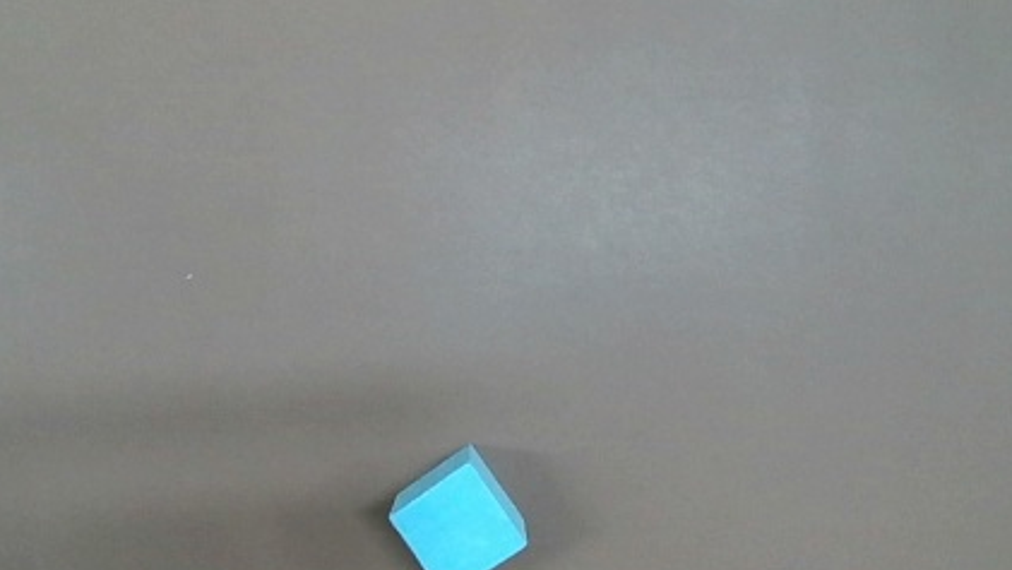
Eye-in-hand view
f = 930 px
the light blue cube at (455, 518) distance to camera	21 in
